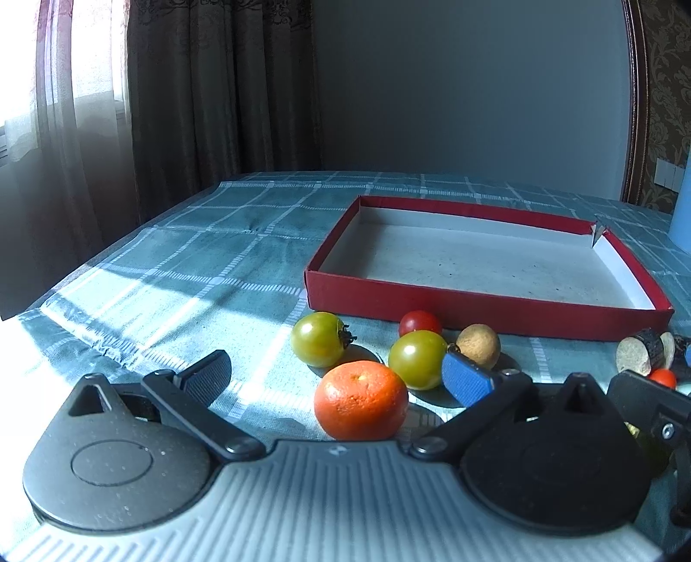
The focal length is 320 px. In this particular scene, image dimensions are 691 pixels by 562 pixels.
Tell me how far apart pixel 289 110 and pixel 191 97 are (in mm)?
456

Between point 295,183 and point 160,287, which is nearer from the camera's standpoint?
point 160,287

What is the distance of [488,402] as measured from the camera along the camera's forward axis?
3.05 inches

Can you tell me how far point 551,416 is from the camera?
6.2 centimetres

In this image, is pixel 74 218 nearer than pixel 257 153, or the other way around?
pixel 74 218

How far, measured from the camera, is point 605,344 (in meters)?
0.182

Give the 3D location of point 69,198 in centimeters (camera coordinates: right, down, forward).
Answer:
(-60.8, -17.4, 52.3)

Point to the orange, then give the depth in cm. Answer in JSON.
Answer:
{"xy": [361, 400], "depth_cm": 13.2}

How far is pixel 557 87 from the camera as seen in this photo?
782 millimetres

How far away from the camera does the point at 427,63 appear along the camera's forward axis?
0.975 m

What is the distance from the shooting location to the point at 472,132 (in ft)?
3.379

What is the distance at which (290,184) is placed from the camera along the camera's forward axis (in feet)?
1.870

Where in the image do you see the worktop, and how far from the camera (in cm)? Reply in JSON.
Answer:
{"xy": [182, 277], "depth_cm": 29.2}

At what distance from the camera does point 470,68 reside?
91.3cm

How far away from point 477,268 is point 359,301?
136 mm

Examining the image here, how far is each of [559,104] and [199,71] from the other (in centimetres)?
115.8

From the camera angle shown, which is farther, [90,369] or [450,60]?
[450,60]

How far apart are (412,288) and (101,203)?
78.9cm

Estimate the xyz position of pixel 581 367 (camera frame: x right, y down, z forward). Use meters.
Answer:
(0.168, 0.064, 0.168)
